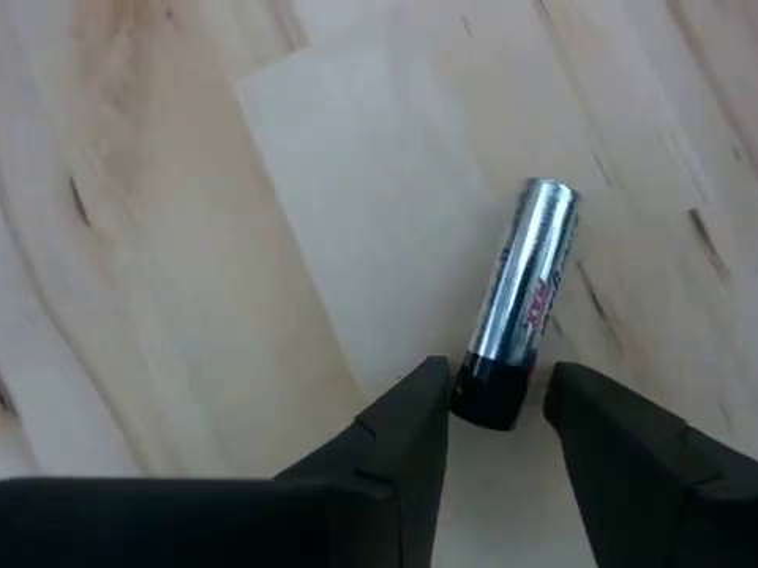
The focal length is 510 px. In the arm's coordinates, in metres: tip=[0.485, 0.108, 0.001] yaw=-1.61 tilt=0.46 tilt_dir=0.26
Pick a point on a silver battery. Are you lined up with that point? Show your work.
Silver battery: at (518, 300)
Where the gripper would land: (503, 379)
Offset right in the image ~ 0.004 m
Offset up in the image ~ 0.015 m
Image right, in the arm's axes = (cos(yaw), sin(yaw)) = (cos(-1.61), sin(-1.61)) = (-0.039, -0.999)
Image up, in the arm's axes = (-sin(yaw), cos(yaw)) = (0.999, -0.039)
Move = offset right * image right + offset up * image up = 0.004 * (-0.039, -0.999) + 0.015 * (0.999, -0.039) = (0.015, -0.005) m
Target = tip + move = (0.485, 0.108) + (0.015, -0.005) = (0.500, 0.103) m
Distance to move = sqrt(0.015**2 + (-0.005)**2) = 0.016 m
Lined up (within 0.02 m)? 0.016 < 0.02, so yes
